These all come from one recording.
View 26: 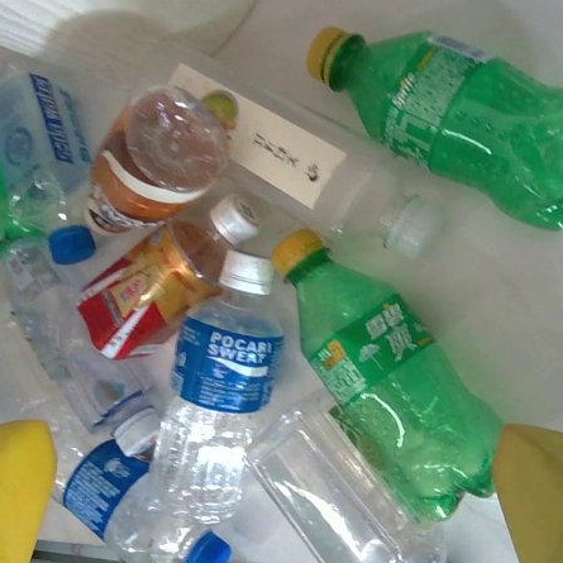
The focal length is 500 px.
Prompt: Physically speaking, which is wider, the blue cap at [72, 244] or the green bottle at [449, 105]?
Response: green bottle

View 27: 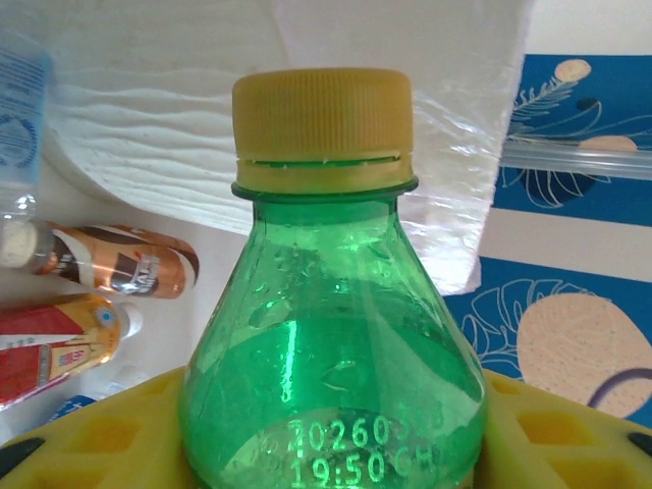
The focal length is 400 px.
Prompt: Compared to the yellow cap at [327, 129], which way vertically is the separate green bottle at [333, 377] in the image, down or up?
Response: down

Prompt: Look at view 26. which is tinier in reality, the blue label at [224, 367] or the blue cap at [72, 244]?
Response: blue cap

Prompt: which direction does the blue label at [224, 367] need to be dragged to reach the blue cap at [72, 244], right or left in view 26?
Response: left

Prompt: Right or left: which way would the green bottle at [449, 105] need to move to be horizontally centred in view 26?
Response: left

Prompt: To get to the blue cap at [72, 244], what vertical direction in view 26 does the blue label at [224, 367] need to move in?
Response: up

